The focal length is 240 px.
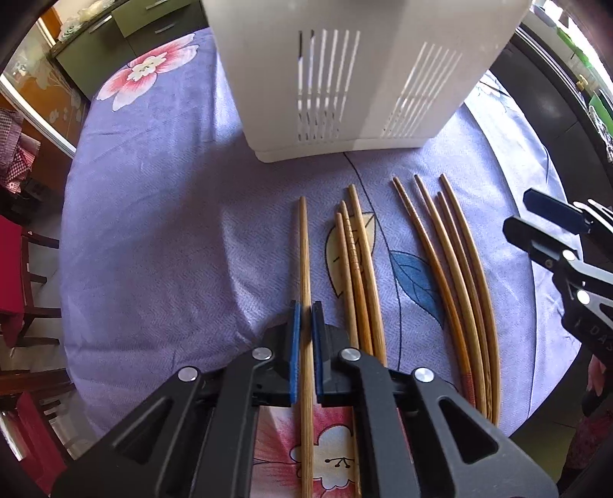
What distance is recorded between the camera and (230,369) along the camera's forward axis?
7.0cm

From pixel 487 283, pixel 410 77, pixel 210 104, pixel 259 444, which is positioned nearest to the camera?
pixel 410 77

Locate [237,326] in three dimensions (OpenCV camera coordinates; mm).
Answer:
(-39, 43, 127)

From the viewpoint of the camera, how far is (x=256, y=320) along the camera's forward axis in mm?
129

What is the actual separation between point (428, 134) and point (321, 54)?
10.4 cm

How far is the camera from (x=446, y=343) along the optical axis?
0.13m

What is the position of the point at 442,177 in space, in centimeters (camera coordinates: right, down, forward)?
(10.4, -5.5, 15.0)

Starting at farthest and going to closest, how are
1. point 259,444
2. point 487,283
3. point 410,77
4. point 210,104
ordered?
point 210,104 > point 487,283 > point 259,444 > point 410,77

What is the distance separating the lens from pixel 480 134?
0.539 feet

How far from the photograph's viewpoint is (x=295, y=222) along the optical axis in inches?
5.56

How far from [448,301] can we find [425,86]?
129mm

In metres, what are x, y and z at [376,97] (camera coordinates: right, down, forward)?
(0.036, -0.078, 0.097)

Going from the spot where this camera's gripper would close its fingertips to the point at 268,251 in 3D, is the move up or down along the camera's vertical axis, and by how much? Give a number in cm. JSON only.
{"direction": "up", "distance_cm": 3.4}

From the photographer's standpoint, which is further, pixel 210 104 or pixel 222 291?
pixel 210 104

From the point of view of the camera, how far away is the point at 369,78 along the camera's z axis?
0.274 feet

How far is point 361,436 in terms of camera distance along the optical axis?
0.05 metres

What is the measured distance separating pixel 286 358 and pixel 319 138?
0.12 metres

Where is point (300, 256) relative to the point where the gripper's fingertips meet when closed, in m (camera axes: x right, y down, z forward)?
(-0.002, -0.031, 0.006)

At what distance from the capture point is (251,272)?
134 mm

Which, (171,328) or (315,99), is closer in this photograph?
(315,99)

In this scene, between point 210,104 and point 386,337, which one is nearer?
point 386,337

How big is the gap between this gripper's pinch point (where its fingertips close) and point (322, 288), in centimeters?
1.7

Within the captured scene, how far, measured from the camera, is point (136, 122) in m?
0.16

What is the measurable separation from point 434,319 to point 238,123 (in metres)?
0.20

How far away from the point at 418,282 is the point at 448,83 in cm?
12.0

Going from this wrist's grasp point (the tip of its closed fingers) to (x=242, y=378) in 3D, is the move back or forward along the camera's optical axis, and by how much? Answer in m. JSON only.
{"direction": "back", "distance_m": 0.064}

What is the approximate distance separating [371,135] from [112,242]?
201mm
